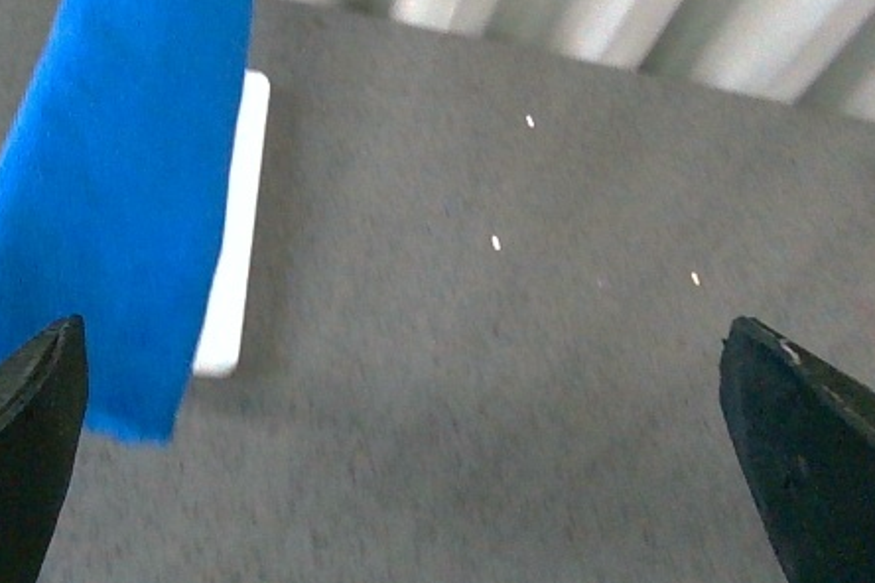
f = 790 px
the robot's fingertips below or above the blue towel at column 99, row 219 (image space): below
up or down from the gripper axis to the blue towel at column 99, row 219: down
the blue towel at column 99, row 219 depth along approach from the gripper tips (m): 0.165
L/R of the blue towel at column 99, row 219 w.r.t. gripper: left
